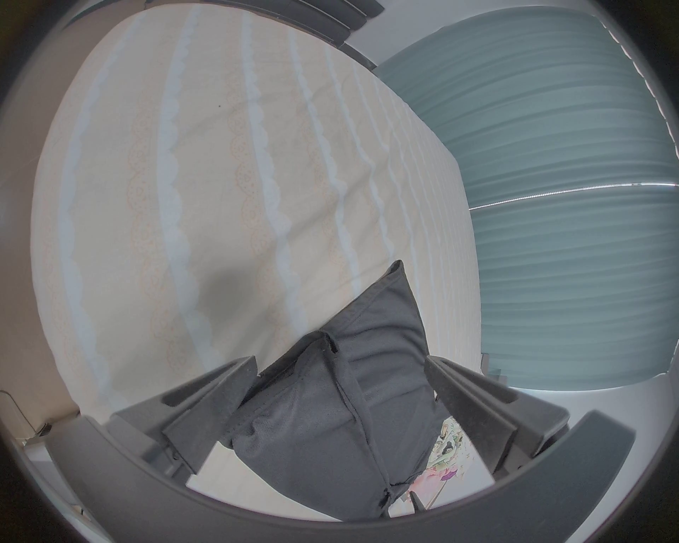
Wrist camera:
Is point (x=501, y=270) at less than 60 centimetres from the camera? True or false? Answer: false
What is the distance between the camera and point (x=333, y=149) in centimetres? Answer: 19.5
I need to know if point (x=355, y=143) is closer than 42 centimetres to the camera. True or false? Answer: true
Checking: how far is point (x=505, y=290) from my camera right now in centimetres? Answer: 114.3
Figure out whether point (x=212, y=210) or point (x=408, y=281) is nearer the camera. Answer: point (x=212, y=210)
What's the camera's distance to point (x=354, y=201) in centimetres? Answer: 21.1
